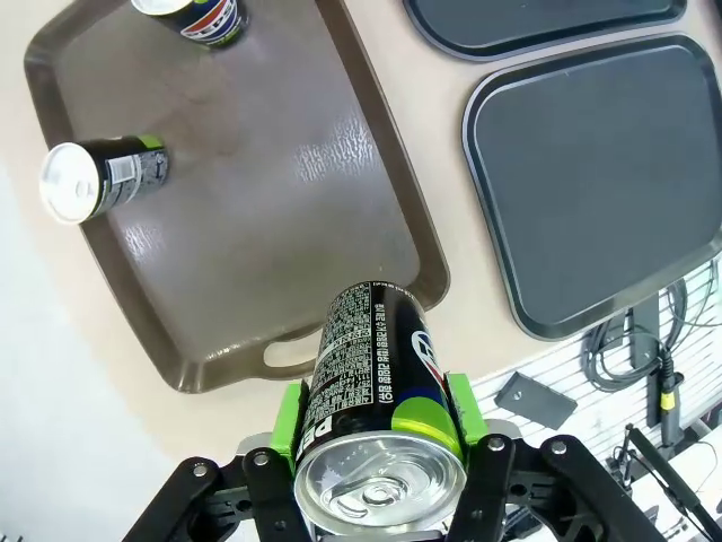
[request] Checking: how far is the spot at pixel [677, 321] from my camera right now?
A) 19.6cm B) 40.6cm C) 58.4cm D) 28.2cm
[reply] C
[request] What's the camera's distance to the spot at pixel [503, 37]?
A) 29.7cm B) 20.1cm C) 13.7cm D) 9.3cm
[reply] A
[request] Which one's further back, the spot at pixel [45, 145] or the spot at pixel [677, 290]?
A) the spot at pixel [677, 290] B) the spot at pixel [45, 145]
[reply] A
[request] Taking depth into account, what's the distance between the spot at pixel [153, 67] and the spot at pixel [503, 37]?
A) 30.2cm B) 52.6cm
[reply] A
